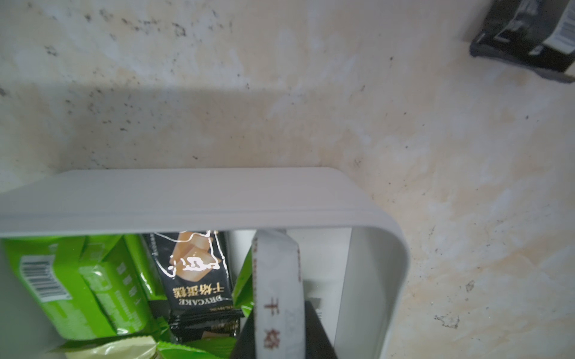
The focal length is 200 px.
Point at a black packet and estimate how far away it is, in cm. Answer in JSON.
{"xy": [192, 266], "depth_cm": 12.0}
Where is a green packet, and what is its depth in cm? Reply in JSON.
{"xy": [144, 266], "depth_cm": 11.9}
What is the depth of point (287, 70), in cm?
10.1
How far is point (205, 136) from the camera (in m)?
0.110
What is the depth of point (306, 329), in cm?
7.4
